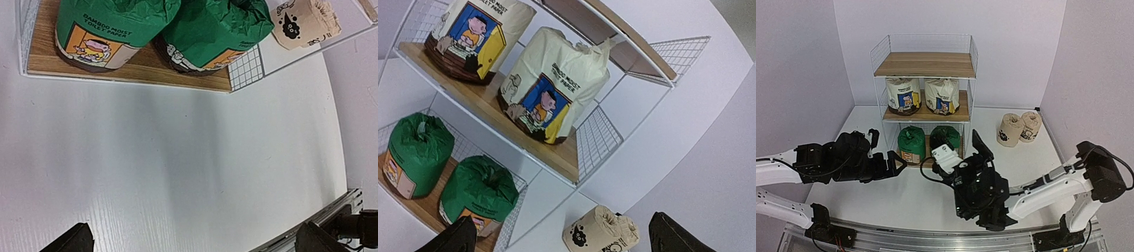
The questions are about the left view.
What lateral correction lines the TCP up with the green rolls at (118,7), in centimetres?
left by 5.8
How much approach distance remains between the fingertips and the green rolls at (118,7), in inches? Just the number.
4.7
